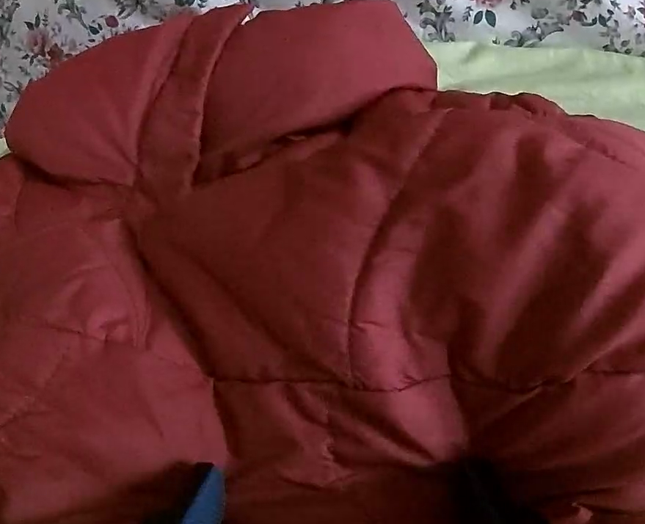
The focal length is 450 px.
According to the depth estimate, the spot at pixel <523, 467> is 9.0 cm from the camera.
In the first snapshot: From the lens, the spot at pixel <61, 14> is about 29.7 cm away.
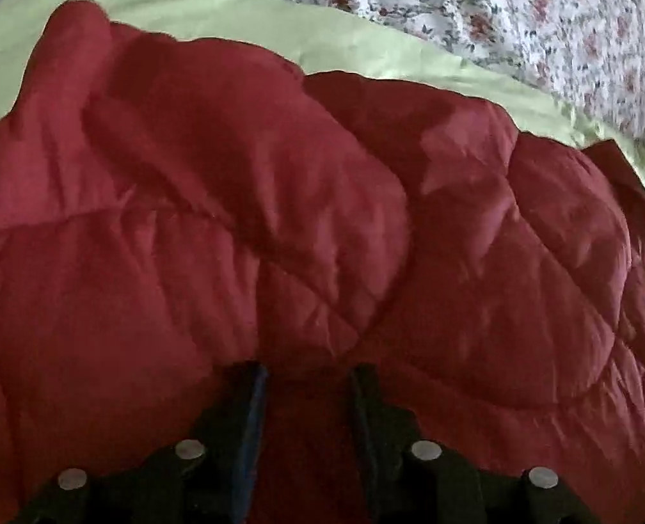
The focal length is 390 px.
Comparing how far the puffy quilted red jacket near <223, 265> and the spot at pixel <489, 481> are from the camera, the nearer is the spot at pixel <489, 481>.
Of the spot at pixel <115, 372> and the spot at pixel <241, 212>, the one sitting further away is the spot at pixel <241, 212>.
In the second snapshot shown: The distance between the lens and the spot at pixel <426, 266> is 14.3 cm.
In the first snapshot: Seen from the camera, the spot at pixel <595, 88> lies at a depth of 25.0 cm.
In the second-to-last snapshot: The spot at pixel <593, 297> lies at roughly 8.8 cm from the camera.
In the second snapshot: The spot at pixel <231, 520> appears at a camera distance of 6.0 cm.
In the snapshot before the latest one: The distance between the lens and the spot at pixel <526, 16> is 27.8 cm.
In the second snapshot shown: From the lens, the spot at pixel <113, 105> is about 13.8 cm away.
